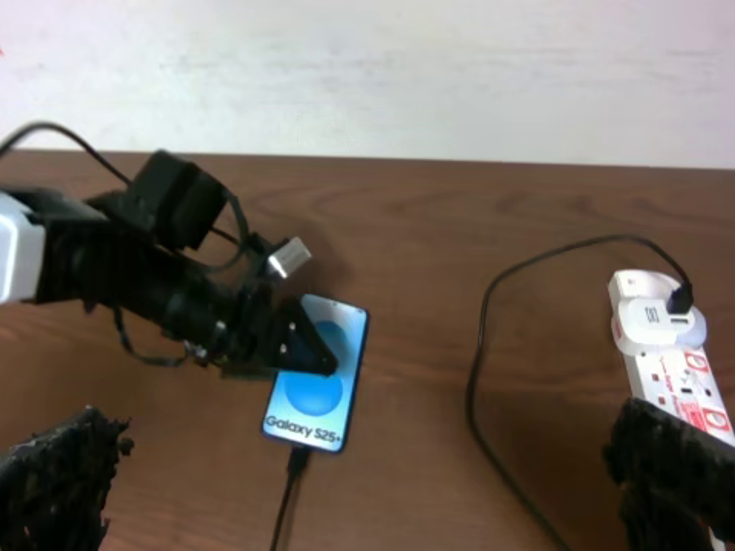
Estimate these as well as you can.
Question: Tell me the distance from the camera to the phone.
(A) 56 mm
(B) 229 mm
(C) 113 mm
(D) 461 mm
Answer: (D) 461 mm

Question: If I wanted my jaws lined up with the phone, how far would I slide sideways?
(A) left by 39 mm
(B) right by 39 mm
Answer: (A) left by 39 mm

